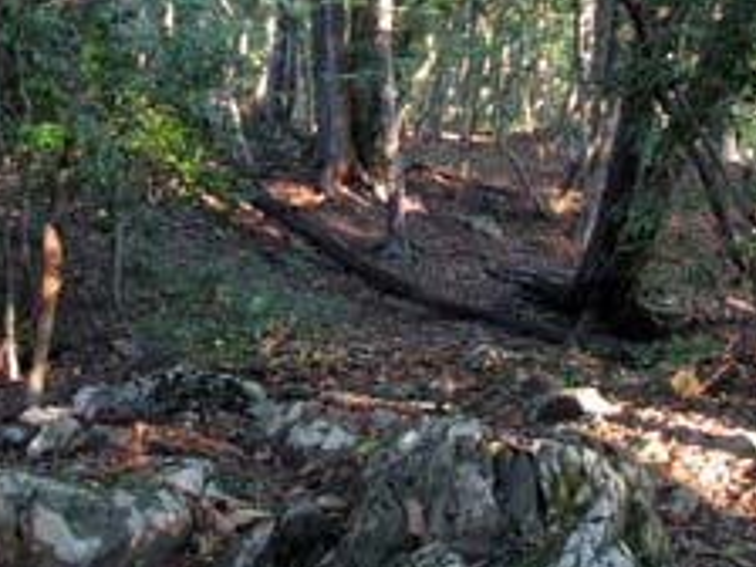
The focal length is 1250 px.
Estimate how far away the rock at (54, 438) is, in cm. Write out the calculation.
Opposite edges: (26, 452), (82, 424)
Real size ≈ 35.1 cm
Size in the image = √((82 - 26)² + (452 - 424)²) = 63 px
Distance from the camera = focal length · real size / size in the image = 1250 · 35.1 / 63 = 696.4 cm
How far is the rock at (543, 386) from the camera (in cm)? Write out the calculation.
Opposite edges: (518, 386), (562, 386)
Real size ≈ 29.0 cm
Size in the image = 562 - 518 = 44 px
Distance from the camera = focal length · real size / size in the image = 1250 · 29.0 / 44 = 823.9 cm
